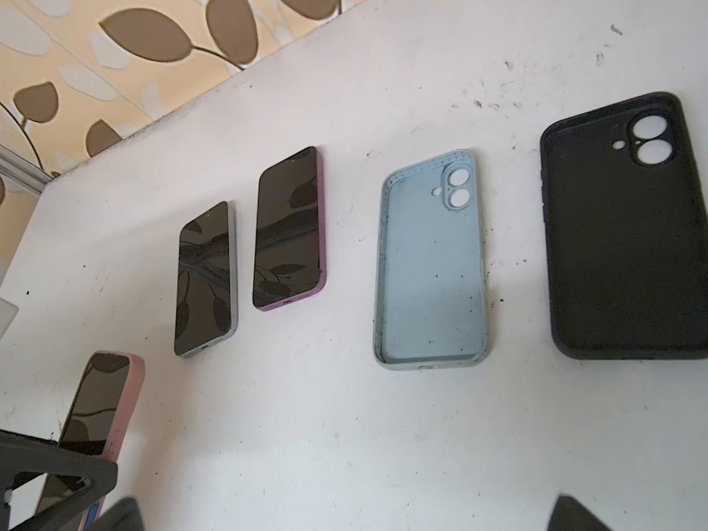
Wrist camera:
Which is closer to the gripper's fingertips, the purple phone or the black case located at (633, 267)?
Answer: the black case
what's the camera-frame offset from the purple phone located at (289, 219) to the blue case located at (429, 284) (left/right, up/down, forward/back)?
Answer: right: 10.7 centimeters, down: 5.6 centimeters and back: 8.8 centimeters
